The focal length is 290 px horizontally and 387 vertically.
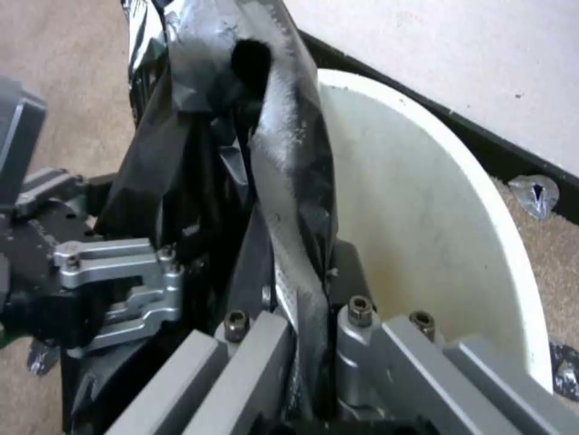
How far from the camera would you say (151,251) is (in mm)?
178

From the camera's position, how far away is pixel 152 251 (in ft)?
0.584

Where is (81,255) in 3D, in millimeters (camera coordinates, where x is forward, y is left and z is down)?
(161, 115, 14)

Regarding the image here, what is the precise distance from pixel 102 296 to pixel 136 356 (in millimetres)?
34

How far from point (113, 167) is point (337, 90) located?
56.6 cm

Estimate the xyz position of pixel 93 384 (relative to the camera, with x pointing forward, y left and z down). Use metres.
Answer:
(0.167, 0.112, 0.070)

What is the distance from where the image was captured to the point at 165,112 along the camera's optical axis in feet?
0.580

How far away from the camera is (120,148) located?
0.639 m

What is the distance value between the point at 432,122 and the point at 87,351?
0.822 feet

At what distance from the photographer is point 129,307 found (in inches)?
6.89

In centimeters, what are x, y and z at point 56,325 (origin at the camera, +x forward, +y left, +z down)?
(15.6, 12.4, 4.2)

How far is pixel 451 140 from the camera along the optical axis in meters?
0.203

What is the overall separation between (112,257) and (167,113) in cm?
7.1

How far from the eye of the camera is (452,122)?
49.4 cm

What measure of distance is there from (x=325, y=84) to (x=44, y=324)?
22.3cm

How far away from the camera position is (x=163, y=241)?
182 millimetres

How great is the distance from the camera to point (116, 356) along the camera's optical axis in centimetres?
17.5
